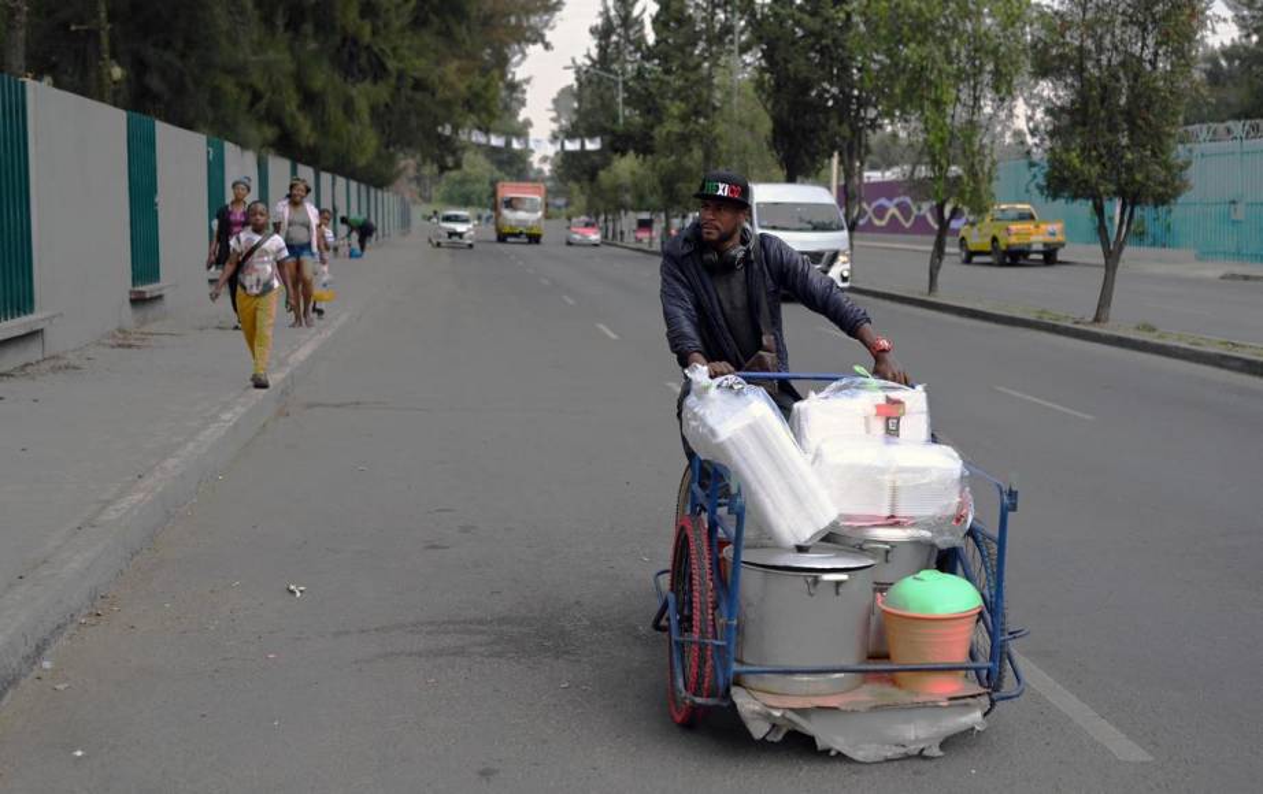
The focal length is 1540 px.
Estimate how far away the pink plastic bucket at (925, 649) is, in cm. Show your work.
Opposite edges: (881, 612), (980, 612)
True size ≈ 28.7 cm
Size in the image = 980 − 881 = 99 px
Depth = focal length × true size / size in the image = 1540 × 28.7 / 99 = 446.4 cm
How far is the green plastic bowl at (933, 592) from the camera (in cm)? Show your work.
Opposite edges: (883, 597), (982, 597)
True size ≈ 28.9 cm
Size in the image = 982 − 883 = 99 px
Depth = focal length × true size / size in the image = 1540 × 28.9 / 99 = 449.6 cm
